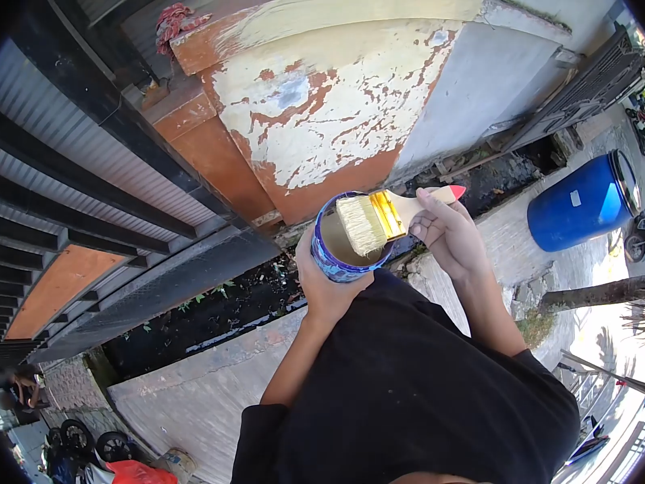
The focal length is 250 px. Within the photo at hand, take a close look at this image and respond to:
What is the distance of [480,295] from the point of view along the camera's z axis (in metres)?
0.290

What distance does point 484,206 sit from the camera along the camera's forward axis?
179.8 cm

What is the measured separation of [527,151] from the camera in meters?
1.860

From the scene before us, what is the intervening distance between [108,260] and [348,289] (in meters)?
0.597

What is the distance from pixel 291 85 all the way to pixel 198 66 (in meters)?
0.222

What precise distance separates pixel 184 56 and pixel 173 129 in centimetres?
16.7

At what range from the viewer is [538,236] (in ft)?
4.293

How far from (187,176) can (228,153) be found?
263 millimetres

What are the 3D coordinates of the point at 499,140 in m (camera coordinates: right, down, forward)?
(1.534, -0.889, 1.622)

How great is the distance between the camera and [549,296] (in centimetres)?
104.9

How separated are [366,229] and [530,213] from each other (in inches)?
74.41

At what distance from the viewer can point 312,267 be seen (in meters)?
0.363

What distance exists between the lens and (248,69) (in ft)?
1.173

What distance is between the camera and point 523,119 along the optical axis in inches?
48.45

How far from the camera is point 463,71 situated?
58.8 cm

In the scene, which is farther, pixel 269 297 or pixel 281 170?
pixel 269 297

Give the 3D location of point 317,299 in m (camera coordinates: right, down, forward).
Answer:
(-0.008, 0.089, 0.380)

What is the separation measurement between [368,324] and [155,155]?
0.404 metres

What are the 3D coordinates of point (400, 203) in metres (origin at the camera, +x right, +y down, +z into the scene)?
(0.102, -0.050, 0.312)
